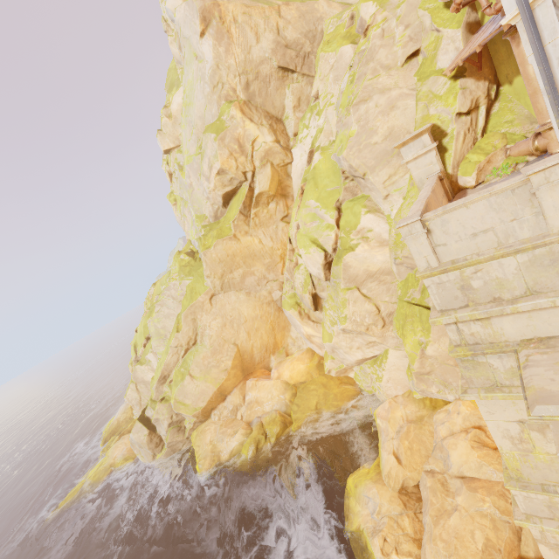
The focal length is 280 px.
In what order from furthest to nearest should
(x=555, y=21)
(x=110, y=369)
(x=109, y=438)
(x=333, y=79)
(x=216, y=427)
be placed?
(x=110, y=369)
(x=109, y=438)
(x=216, y=427)
(x=333, y=79)
(x=555, y=21)

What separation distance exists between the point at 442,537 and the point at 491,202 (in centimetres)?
972

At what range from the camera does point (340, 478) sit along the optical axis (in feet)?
45.4

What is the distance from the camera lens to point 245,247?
18.4m

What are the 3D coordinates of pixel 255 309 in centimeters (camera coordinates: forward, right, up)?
(2017, -173, -217)

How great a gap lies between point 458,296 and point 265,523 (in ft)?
48.8

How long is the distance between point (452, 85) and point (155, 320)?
22883 millimetres

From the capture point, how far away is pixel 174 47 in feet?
81.5

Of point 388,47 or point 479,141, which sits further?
point 388,47

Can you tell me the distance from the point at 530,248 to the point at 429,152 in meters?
6.53

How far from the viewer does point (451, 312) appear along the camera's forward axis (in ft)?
19.2

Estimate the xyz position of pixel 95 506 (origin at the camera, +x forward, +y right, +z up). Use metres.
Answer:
(22.72, -14.94, -18.42)

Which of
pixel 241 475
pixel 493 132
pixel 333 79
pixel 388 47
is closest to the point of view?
pixel 493 132

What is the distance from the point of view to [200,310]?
1992 cm

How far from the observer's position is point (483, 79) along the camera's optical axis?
31.1ft

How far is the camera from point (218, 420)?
19.9m

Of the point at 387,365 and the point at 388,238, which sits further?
the point at 387,365

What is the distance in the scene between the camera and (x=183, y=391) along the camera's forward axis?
20.0 meters

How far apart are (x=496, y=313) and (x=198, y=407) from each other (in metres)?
19.4

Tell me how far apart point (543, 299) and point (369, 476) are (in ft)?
34.0

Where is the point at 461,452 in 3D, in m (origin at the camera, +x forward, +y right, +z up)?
(9.77, 6.36, -6.03)

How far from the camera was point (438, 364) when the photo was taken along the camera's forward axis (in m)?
11.4

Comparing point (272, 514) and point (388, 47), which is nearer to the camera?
point (388, 47)
